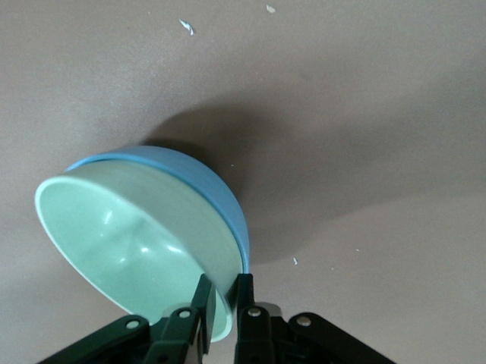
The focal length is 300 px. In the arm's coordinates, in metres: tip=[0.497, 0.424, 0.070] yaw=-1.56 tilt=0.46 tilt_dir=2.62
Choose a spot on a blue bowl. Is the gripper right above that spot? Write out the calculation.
Blue bowl: pixel (176, 163)
Going straight down, the gripper lands at: (251, 218)
Gap right in the picture: about -0.031 m
Gap up in the picture: about 0.065 m
Picture right, in the arm's axes = (cos(yaw), sin(yaw)) = (cos(-1.56), sin(-1.56)) = (0.011, -1.000)
Picture up, in the arm's axes = (-sin(yaw), cos(yaw)) = (1.000, 0.011)
Move = gap right * picture right + gap up * picture up = -0.031 * (0.011, -1.000) + 0.065 * (1.000, 0.011) = (0.065, 0.032) m
Goal = tip + move = (0.497, 0.424) + (0.065, 0.032) = (0.562, 0.456) m
Length of the move = sqrt(0.065^2 + 0.032^2) = 0.072 m
Lined up (within 0.02 m)? 0.072 >= 0.02, so no
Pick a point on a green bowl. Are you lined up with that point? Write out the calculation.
Green bowl: pixel (134, 229)
Going straight down, the gripper lands at: (251, 218)
Gap right in the picture: about -0.079 m
Gap up in the picture: about 0.002 m
Picture right, in the arm's axes = (cos(yaw), sin(yaw)) = (cos(-1.56), sin(-1.56)) = (0.011, -1.000)
Picture up, in the arm's axes = (-sin(yaw), cos(yaw)) = (1.000, 0.011)
Move = gap right * picture right + gap up * picture up = -0.079 * (0.011, -1.000) + 0.002 * (1.000, 0.011) = (0.001, 0.079) m
Goal = tip + move = (0.497, 0.424) + (0.001, 0.079) = (0.498, 0.503) m
Length of the move = sqrt(0.001^2 + 0.079^2) = 0.079 m
Lined up (within 0.02 m)? 0.079 >= 0.02, so no
